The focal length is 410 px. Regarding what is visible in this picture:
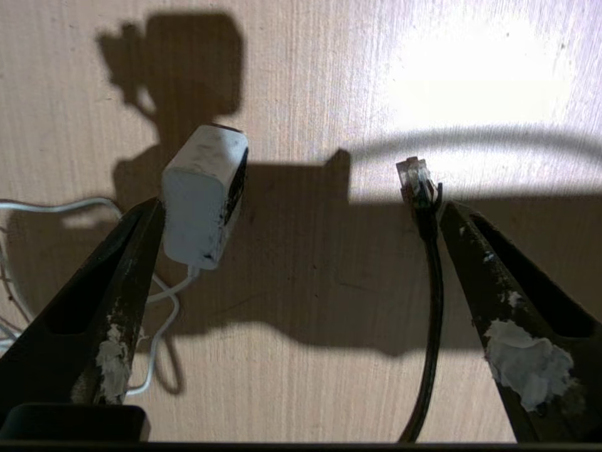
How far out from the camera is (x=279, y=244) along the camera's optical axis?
241 millimetres

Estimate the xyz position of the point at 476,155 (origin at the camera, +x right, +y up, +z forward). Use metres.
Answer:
(0.088, 0.036, 0.214)

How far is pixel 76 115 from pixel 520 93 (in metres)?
0.23

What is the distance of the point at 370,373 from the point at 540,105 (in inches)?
7.03

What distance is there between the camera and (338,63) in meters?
0.20

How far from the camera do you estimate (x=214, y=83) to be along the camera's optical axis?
0.21 m

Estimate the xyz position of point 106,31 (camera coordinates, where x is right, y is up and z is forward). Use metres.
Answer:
(-0.101, 0.100, 0.203)

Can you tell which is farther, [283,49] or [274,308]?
[274,308]

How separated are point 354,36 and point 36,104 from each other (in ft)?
0.60

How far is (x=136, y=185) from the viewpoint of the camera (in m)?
0.23

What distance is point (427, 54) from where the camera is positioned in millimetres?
197

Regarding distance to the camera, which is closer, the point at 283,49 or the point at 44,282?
the point at 283,49

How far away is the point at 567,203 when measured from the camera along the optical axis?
219mm

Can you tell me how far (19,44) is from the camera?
213mm

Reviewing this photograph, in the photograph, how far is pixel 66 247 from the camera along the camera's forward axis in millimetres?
252

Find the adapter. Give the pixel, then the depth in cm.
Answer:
[205, 194], 15.2 cm

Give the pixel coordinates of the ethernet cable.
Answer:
[417,180]

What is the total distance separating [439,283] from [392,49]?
124 mm
